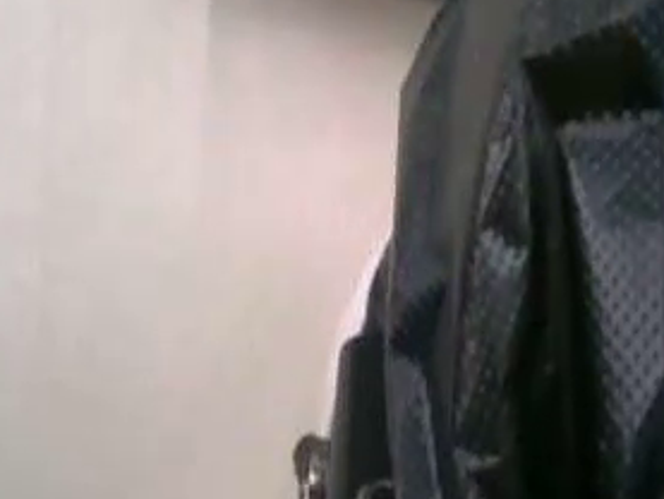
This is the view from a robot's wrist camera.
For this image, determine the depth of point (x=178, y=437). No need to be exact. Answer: ~47 cm
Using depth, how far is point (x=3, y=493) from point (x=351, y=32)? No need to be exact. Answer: ~29 cm
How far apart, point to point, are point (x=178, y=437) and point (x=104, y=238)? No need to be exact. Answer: ~10 cm
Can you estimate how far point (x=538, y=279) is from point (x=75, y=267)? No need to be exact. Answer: ~38 cm
